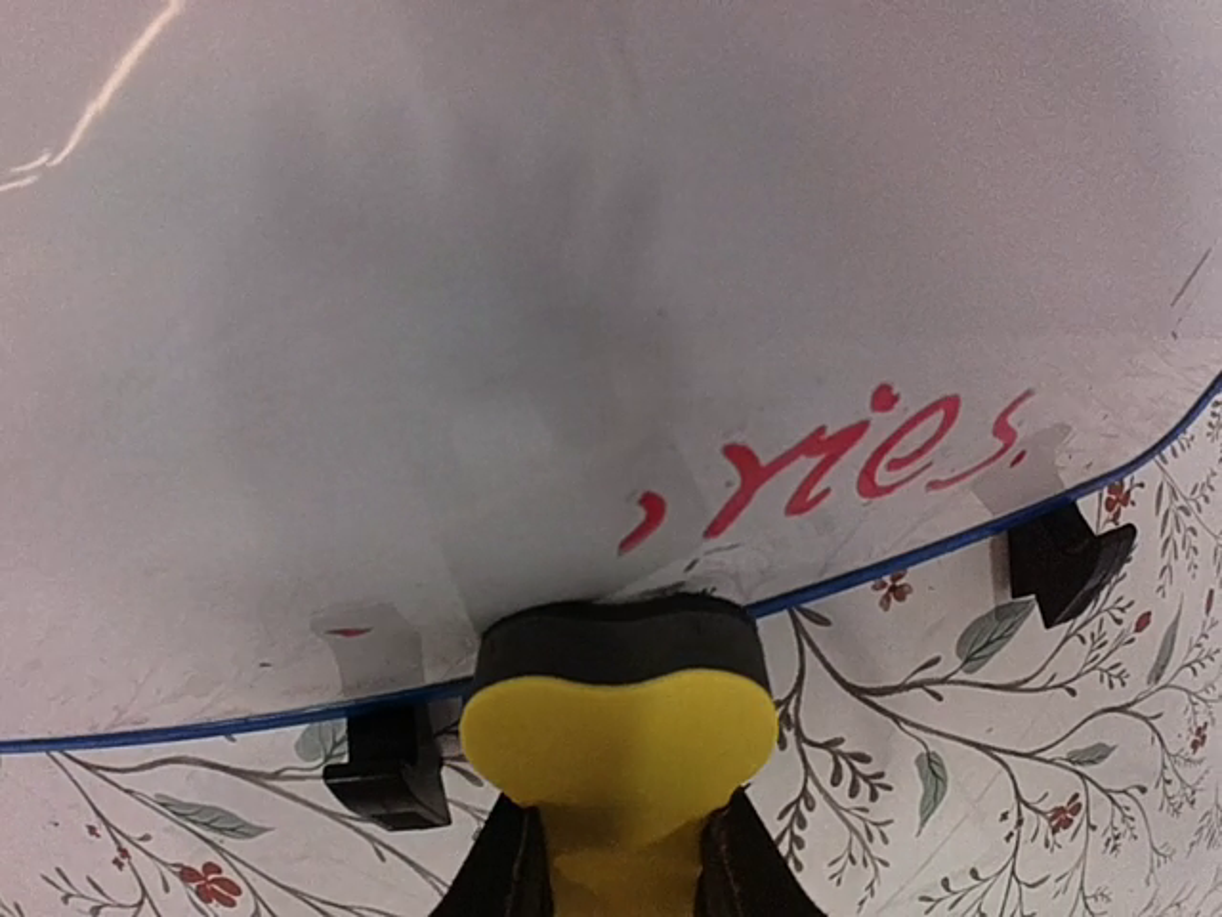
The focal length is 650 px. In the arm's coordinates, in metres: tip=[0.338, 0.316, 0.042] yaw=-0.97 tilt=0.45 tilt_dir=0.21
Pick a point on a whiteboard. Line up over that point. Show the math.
Whiteboard: pixel (426, 319)
Spot straight below the gripper: (623, 789)
Error right in the picture: about -0.021 m
Error up in the picture: about 0.064 m
Picture right, in the arm's axes = (cos(yaw), sin(yaw)) = (cos(-0.97), sin(-0.97)) = (0.565, -0.825)
Picture up, in the arm's axes = (-sin(yaw), cos(yaw)) = (0.825, 0.565)
Move = error right * picture right + error up * picture up = -0.021 * (0.565, -0.825) + 0.064 * (0.825, 0.565) = (0.041, 0.053) m
Target = tip + move = (0.338, 0.316) + (0.041, 0.053) = (0.379, 0.369) m
Distance to move = sqrt(0.041^2 + 0.053^2) = 0.067 m
Lined up already (within 0.02 m)? 0.067 >= 0.02, so no
